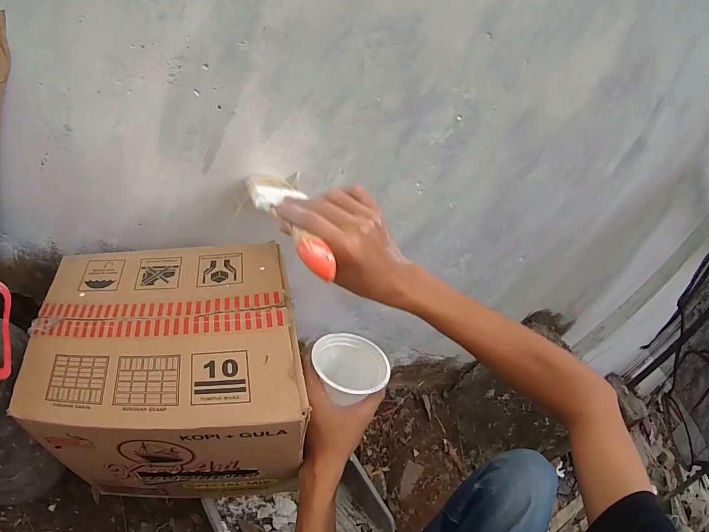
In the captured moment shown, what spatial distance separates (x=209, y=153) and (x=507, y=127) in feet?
1.26

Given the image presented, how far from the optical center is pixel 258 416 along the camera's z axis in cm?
28.5

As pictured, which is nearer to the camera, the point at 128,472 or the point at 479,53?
the point at 128,472

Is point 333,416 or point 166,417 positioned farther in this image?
point 333,416

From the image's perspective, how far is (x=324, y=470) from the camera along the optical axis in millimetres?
358

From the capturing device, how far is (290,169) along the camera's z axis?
1.457 feet

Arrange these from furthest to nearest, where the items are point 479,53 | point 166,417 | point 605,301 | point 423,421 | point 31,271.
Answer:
point 605,301 > point 423,421 > point 31,271 > point 479,53 > point 166,417

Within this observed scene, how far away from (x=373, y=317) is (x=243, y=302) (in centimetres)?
38.0

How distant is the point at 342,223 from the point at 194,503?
1.614ft

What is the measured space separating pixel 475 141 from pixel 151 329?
442mm

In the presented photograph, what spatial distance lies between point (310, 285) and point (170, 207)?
10.62 inches

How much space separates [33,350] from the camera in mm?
275

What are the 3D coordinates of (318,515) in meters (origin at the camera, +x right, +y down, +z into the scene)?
(-0.031, 0.255, 0.334)

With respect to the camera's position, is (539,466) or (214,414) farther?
(539,466)

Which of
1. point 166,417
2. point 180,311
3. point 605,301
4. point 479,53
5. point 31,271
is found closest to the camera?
point 166,417

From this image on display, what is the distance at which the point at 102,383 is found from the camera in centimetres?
27.4

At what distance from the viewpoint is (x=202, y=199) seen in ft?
1.47

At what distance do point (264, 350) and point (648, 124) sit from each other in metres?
0.74

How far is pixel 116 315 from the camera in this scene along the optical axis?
0.33 meters

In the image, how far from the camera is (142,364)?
0.30m

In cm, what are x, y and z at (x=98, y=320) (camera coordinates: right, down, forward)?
(-25.3, 6.0, 32.1)

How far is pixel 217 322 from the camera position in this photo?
34.0 cm

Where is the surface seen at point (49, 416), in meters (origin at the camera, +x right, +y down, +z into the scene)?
(-0.256, 0.137, 0.236)
